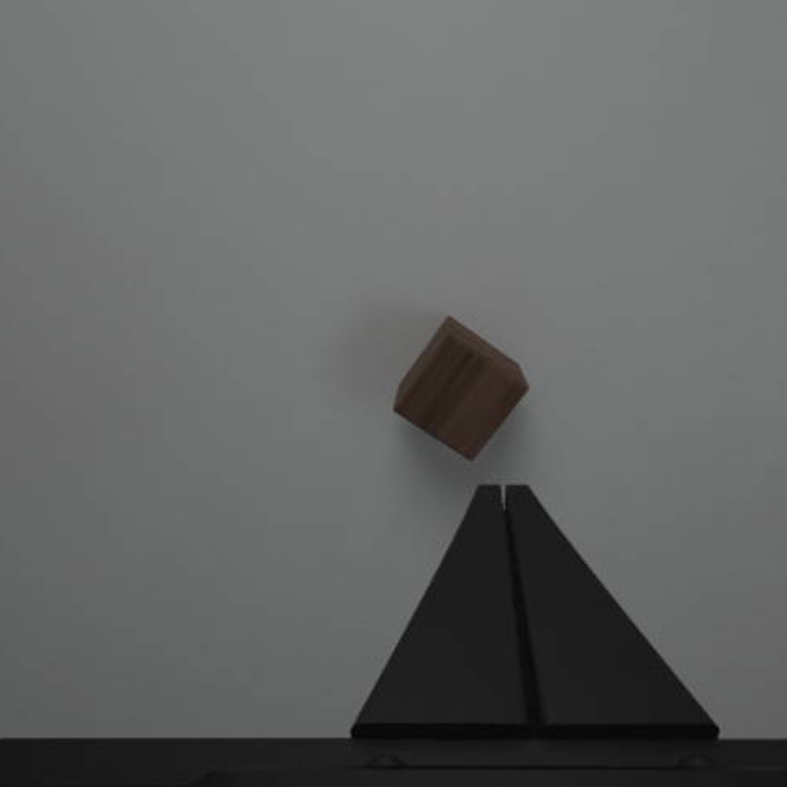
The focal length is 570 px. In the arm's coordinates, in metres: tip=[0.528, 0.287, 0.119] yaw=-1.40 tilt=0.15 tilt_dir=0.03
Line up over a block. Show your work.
Block: pixel (459, 389)
Going straight down, the gripper lands at: (481, 406)
Error right in the image ~ -0.007 m
Error up in the image ~ 0.005 m
Image right, in the arm's axes = (cos(yaw), sin(yaw)) = (cos(-1.40), sin(-1.40)) = (0.170, -0.985)
Image up, in the arm's axes = (-sin(yaw), cos(yaw)) = (0.985, 0.170)
Move = error right * image right + error up * image up = -0.007 * (0.170, -0.985) + 0.005 * (0.985, 0.170) = (0.004, 0.008) m
Goal = tip + move = (0.528, 0.287) + (0.004, 0.008) = (0.532, 0.295) m
Length of the move = sqrt(0.004**2 + 0.008**2) = 0.009 m
Already lined up (within 0.02 m)? 0.009 < 0.02, so yes
